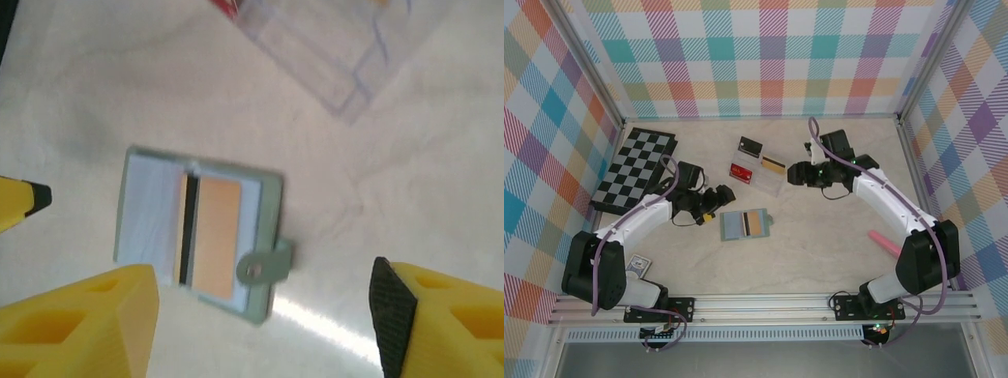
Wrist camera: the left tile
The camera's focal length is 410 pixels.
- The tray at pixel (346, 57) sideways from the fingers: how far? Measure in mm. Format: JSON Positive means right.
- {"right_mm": 54}
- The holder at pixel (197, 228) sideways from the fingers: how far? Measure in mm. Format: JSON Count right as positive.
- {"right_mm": -49}
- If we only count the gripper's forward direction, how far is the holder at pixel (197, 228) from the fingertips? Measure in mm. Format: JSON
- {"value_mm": 176}
